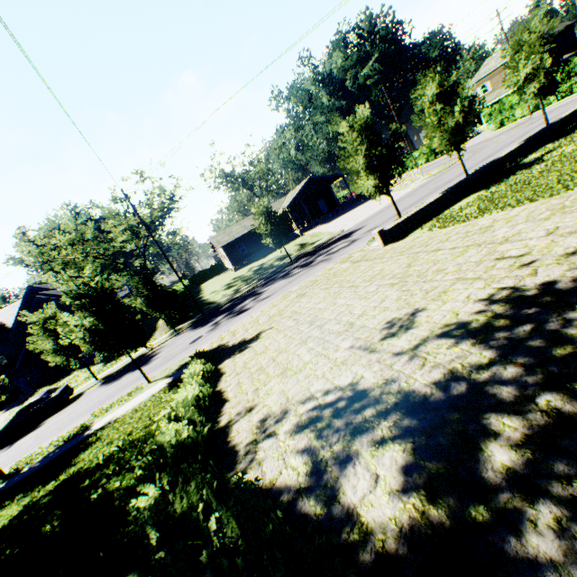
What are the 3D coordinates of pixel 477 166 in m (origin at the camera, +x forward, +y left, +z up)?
(22.55, -14.76, 9.55)

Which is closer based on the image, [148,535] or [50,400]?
[148,535]

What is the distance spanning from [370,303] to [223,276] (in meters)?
45.0

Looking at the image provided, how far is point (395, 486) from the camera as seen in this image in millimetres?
2748

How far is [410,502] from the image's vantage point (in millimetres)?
2555

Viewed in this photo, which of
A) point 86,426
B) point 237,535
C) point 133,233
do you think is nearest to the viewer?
point 237,535

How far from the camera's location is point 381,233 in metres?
14.6

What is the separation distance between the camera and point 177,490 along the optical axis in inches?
122

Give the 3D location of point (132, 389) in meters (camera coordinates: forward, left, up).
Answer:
(15.09, 8.18, -5.26)

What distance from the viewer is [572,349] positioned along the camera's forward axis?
3086 millimetres

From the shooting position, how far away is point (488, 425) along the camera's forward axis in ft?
9.22

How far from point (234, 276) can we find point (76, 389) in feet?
64.4

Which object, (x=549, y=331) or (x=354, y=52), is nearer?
(x=549, y=331)

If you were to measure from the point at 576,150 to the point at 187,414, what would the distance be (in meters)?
17.7

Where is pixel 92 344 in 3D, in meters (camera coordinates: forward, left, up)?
(12.50, 8.50, -2.44)

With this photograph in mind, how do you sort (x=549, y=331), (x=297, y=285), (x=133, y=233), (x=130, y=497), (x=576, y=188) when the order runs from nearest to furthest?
(x=549, y=331)
(x=130, y=497)
(x=576, y=188)
(x=297, y=285)
(x=133, y=233)

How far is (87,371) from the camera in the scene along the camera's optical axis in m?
29.6

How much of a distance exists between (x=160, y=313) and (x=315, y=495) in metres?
23.3

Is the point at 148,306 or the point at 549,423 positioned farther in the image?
the point at 148,306

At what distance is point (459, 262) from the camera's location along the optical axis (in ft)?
22.5

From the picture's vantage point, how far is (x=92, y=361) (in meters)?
32.4

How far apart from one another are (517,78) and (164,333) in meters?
35.1

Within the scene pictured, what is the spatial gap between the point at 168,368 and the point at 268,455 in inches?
500
